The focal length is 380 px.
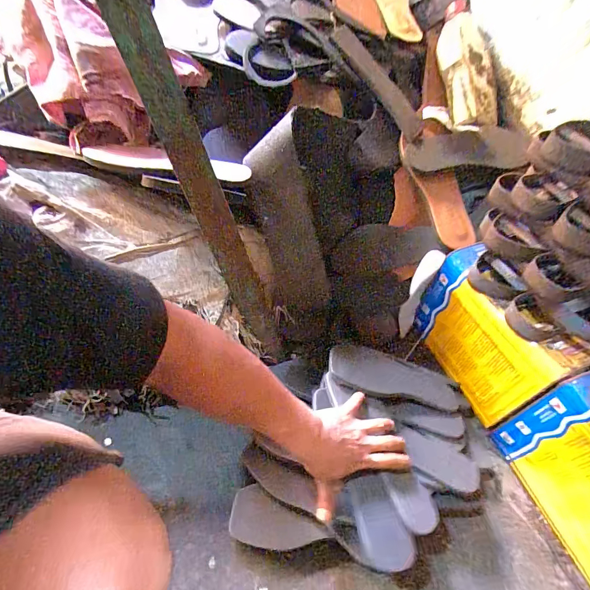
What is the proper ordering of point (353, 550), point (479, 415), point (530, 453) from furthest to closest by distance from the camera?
point (479, 415)
point (530, 453)
point (353, 550)

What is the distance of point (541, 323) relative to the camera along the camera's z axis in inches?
23.14

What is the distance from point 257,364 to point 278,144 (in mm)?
375

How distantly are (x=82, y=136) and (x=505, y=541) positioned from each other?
2.912ft

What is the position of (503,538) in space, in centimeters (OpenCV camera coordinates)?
(31.9, 37.4, 58.5)

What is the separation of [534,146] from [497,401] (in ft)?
1.309

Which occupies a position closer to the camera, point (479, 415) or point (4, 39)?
point (4, 39)

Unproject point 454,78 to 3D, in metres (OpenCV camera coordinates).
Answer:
(0.317, -0.433, 0.800)

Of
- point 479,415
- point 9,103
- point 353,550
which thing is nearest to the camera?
point 353,550

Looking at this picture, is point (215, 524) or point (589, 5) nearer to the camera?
point (215, 524)

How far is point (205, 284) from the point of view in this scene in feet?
1.965

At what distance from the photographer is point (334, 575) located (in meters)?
0.527

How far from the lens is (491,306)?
633mm

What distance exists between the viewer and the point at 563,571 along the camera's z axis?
57.0 centimetres

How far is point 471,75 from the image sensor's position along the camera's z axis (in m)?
0.791

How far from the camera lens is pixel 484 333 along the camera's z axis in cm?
64.8

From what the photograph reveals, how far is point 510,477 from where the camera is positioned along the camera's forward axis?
0.658 metres

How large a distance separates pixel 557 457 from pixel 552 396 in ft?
0.347

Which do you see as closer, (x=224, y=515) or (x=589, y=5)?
(x=224, y=515)

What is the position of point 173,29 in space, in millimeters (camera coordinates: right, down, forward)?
(-264, -571, 841)

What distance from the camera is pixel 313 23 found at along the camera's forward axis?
2.391 ft

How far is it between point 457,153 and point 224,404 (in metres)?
0.650

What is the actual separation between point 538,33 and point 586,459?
0.767m
